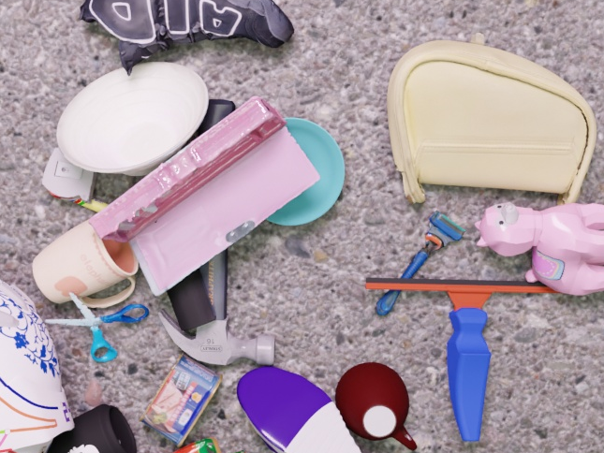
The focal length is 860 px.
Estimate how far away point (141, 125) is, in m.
0.942
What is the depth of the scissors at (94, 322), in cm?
101.6
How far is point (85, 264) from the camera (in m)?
0.970
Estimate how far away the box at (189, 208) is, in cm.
93.3
